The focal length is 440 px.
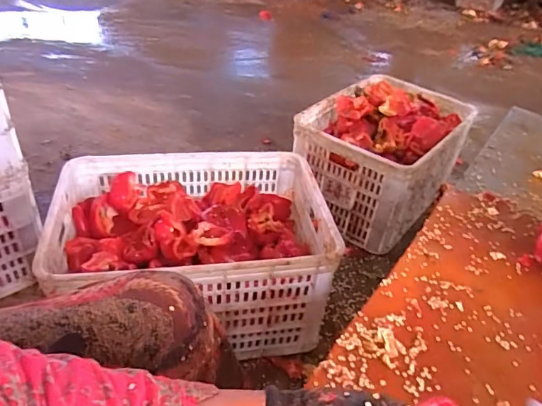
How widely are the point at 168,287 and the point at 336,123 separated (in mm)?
957

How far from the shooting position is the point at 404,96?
4.400 feet

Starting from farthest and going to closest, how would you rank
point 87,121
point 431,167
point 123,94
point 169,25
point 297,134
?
point 169,25 → point 123,94 → point 87,121 → point 297,134 → point 431,167

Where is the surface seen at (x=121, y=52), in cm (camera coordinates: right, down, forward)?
(-73.3, -73.6, 218.2)

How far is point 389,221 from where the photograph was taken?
1.134 metres

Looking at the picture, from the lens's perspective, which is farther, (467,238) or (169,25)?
(169,25)

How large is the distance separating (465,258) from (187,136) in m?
1.141

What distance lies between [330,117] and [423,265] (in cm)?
77.4

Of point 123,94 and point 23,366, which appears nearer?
point 23,366

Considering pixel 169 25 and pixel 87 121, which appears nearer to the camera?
pixel 87 121

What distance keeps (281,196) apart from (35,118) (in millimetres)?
1033

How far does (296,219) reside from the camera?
1.087 metres

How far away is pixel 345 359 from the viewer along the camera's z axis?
50.6 centimetres

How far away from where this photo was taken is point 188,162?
3.252 ft

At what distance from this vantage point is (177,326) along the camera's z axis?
45.0cm

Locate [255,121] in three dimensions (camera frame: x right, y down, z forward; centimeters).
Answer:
(-5.8, -31.2, 169.3)

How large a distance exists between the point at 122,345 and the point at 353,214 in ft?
2.798

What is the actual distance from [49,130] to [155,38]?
1.015m

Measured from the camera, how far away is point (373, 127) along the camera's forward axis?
4.031ft

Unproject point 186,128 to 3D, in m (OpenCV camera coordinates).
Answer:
(-0.308, -0.274, 1.626)

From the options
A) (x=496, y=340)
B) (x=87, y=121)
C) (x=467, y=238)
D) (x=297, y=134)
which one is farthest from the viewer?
(x=87, y=121)

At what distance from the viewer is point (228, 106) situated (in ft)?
5.882

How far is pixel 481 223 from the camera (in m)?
0.738
